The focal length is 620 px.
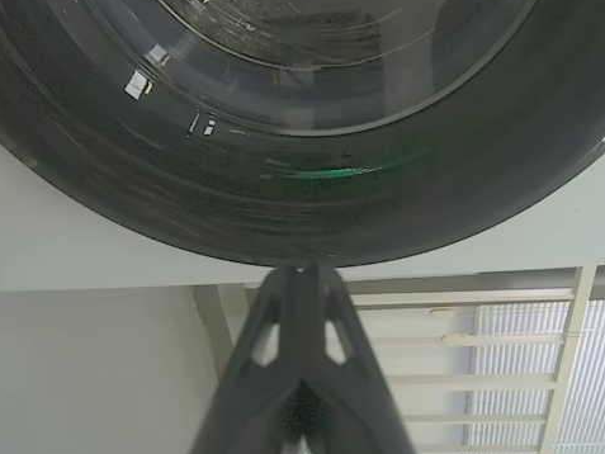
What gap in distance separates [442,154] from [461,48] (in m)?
0.068

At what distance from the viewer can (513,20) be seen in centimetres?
36.2

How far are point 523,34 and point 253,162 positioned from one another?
18.7 centimetres

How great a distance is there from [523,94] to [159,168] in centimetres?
23.6

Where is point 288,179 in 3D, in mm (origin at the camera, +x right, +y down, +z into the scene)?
(-9, -32, 418)

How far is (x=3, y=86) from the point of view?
36.7 centimetres

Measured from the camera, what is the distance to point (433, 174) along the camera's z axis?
406 mm

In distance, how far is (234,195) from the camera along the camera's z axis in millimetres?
423

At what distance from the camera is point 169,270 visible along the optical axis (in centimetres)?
51.9

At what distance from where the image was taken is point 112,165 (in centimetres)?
40.2

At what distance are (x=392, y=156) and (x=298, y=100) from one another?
75 millimetres

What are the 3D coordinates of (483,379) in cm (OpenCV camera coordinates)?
(50.7, 42.5, 175.5)

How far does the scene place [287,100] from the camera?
1.376 feet

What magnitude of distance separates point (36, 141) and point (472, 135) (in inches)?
11.00

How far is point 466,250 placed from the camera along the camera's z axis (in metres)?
0.486

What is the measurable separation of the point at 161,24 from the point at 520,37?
0.230 meters

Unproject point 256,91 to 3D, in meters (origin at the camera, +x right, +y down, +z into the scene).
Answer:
(-0.031, -0.093, 0.422)

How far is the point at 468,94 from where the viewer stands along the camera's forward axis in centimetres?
38.3
